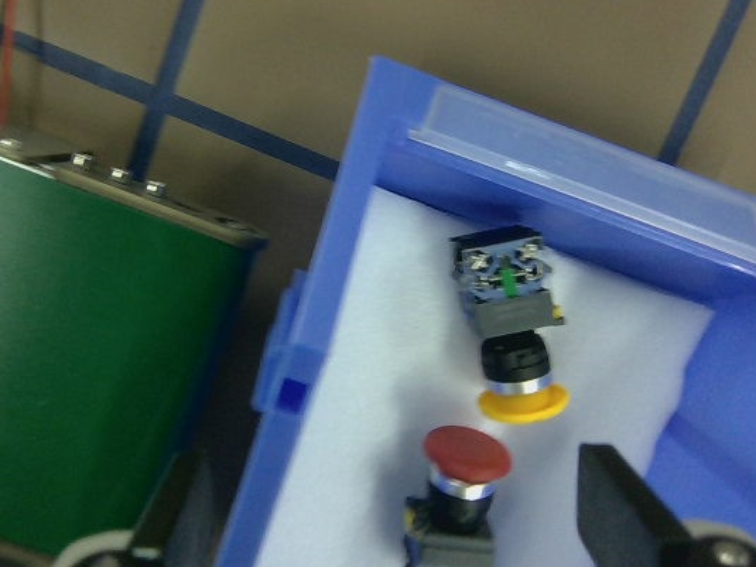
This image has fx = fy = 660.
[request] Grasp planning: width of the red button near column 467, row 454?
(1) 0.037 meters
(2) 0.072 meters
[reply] 1
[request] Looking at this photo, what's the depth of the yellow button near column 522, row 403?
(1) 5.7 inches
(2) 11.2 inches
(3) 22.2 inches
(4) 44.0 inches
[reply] 2
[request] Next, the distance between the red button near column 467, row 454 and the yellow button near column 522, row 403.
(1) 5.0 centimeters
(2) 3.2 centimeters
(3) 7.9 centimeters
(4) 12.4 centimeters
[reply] 2
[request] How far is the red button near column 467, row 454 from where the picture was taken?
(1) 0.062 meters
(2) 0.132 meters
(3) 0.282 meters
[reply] 3
